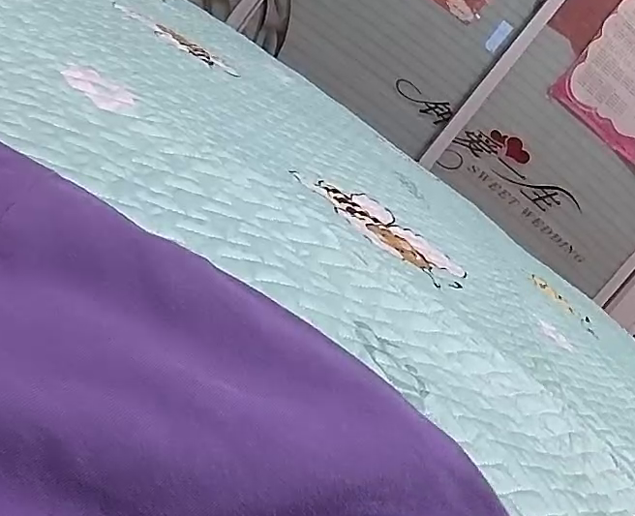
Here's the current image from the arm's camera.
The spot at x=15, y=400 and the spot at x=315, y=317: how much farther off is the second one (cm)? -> 17.8
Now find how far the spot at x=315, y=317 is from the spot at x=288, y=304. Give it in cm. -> 1.5
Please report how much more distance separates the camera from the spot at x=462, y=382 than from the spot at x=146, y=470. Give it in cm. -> 23.4
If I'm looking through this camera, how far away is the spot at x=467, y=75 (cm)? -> 200.1
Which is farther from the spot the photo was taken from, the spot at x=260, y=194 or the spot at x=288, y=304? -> spot at x=260, y=194
